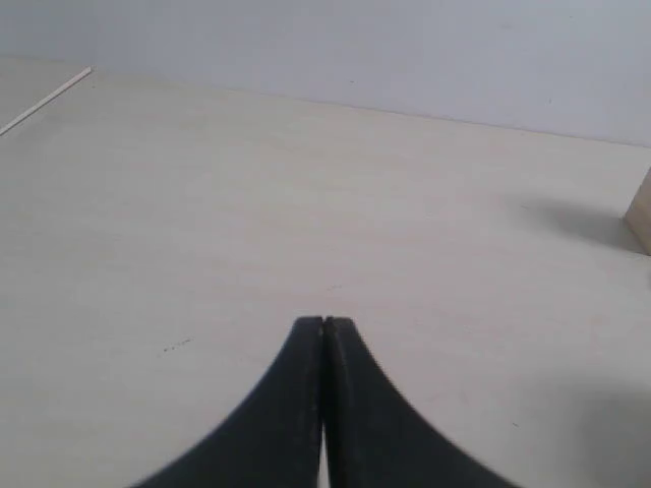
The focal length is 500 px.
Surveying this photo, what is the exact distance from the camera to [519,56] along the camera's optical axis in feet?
1.991

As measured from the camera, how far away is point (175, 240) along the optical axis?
1.354 ft

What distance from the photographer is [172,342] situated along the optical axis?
1.079 ft

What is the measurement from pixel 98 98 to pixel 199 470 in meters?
0.641

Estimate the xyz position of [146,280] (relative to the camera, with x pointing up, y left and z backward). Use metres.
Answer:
(-0.044, 0.131, -0.373)

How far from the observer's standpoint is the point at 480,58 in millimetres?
613

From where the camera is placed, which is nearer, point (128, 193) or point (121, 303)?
point (121, 303)

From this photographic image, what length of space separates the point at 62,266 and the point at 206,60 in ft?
1.238

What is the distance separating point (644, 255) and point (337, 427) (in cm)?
47.2

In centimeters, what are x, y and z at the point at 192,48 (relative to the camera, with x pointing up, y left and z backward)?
(22.4, 16.9, -65.2)

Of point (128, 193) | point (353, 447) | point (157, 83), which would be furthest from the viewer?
point (157, 83)

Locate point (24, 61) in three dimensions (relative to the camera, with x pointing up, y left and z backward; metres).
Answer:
(0.217, 0.405, -0.686)

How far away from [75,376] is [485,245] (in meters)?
0.334

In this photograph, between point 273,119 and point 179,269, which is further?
point 273,119

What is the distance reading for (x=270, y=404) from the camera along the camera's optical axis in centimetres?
7.8

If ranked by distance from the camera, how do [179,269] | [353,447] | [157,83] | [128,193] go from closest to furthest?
[353,447] < [179,269] < [128,193] < [157,83]

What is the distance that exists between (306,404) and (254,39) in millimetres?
617

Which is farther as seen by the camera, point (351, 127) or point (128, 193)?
point (351, 127)

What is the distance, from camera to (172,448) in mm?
273

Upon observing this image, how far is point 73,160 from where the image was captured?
1.634 ft

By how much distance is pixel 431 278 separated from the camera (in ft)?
1.324

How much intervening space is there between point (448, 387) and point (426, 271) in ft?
0.363

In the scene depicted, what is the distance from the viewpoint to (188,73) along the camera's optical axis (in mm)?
674
